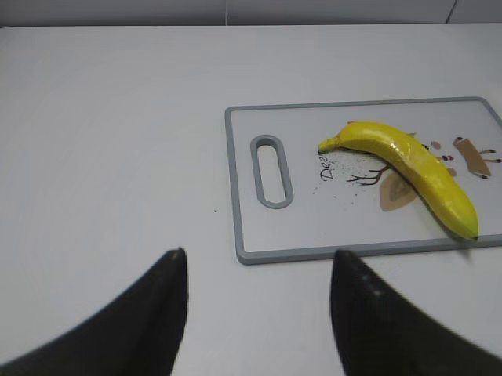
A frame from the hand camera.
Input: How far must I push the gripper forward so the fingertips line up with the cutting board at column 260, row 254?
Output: approximately 8.9 inches
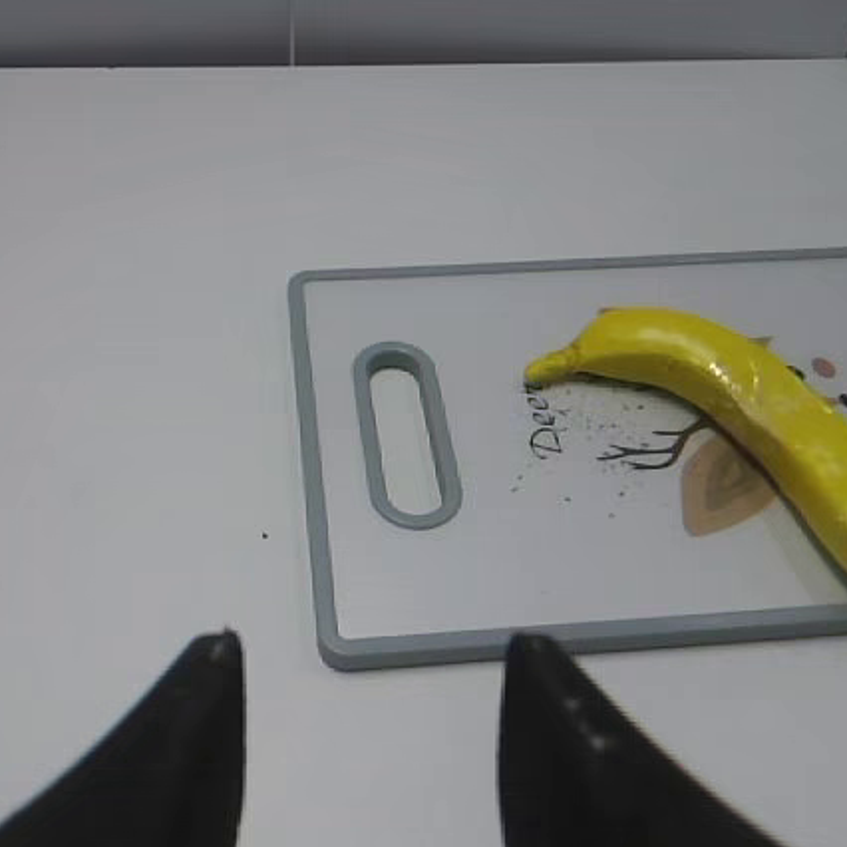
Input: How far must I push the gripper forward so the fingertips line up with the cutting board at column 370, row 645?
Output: approximately 9.0 inches
